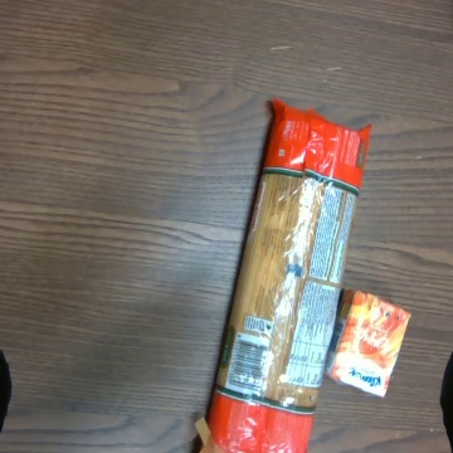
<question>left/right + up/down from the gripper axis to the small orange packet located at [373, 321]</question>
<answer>right 125 millimetres, down 143 millimetres</answer>
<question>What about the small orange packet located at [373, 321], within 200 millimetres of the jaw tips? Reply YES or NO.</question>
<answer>NO</answer>
